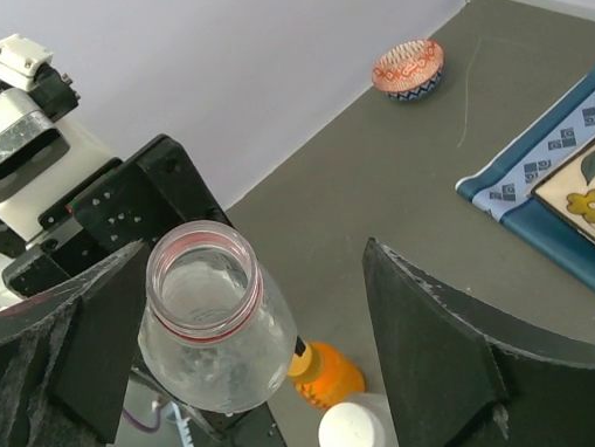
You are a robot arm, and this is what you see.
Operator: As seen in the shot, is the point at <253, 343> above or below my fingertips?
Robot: below
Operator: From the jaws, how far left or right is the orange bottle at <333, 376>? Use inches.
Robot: 2.8 inches to the right
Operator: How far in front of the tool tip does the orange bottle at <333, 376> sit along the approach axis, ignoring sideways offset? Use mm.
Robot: 77 millimeters
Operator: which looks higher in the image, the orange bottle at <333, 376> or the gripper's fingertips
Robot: the gripper's fingertips
